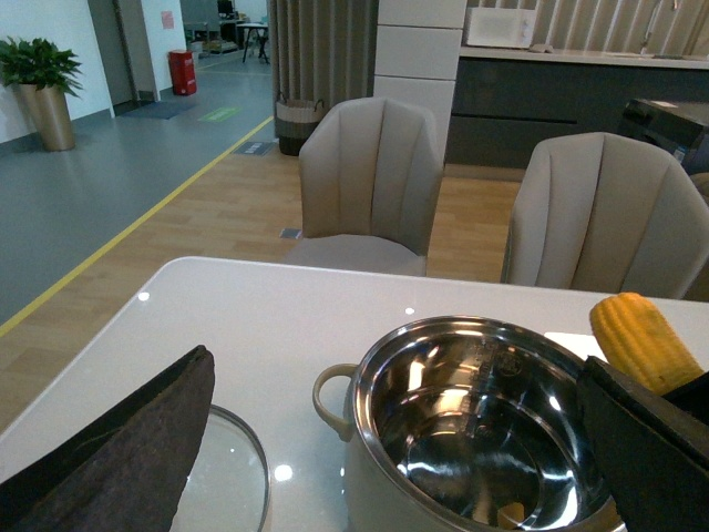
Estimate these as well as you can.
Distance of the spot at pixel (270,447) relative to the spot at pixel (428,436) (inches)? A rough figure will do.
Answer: 7 inches
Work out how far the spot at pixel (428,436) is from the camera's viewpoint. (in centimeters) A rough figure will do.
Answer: 45 centimeters
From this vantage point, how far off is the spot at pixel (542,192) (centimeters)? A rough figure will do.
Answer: 110 centimeters
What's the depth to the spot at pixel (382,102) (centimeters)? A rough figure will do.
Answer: 144 centimeters
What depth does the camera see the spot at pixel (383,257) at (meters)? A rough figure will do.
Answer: 1.48 meters
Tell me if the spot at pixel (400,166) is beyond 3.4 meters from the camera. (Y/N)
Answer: N
